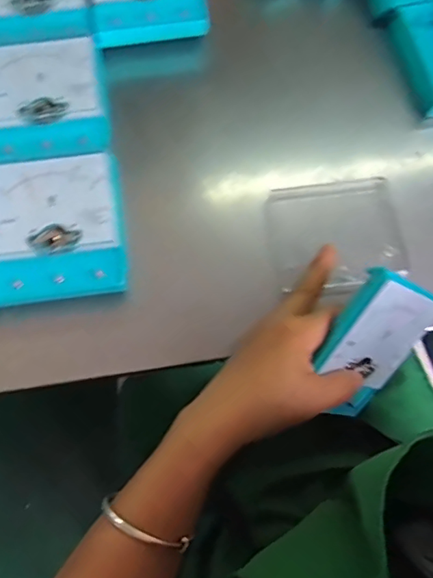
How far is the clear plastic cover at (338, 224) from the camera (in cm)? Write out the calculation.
Opposite edges: (269, 248), (400, 227)
Physical size ≈ 10.9 cm
Apparent size = sqrt((400 - 269)^2 + (248 - 227)^2) = 133 px
Focal length ≈ 510 px
Distance from the camera = focal length * physical size / apparent size = 510 * 10.9 / 133 = 41.8 cm
